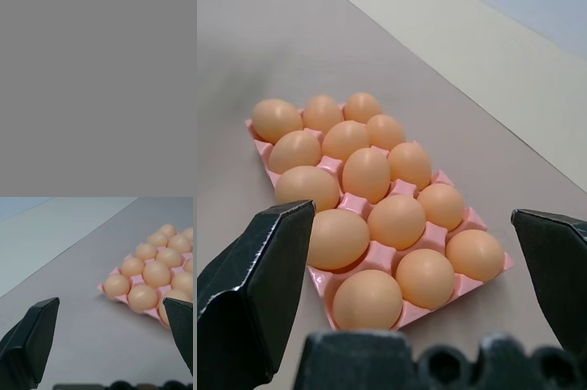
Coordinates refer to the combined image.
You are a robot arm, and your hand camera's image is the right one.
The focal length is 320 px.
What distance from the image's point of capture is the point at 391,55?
52.4cm

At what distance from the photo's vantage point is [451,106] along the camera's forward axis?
0.442 m

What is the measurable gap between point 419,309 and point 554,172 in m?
0.260

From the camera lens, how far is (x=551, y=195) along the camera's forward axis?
0.341 m

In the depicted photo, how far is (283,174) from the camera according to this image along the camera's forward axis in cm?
23.8

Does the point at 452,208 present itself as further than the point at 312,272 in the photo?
Yes

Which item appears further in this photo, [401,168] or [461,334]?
[401,168]

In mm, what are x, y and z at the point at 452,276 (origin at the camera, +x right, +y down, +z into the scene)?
(40, 53, 212)

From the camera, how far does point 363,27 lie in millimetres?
589

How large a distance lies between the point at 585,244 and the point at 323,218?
0.170 metres

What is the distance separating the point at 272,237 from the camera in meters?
0.068

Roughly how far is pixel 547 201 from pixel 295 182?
0.832 feet

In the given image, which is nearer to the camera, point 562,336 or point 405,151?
point 562,336

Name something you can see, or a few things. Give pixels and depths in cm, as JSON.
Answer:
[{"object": "carton", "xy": [258, 142], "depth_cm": 27.7}]

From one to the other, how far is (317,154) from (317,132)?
31 mm

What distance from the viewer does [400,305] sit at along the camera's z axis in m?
0.195

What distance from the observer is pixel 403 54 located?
535 millimetres

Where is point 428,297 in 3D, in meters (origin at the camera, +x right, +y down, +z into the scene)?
(0.023, 0.065, 0.205)
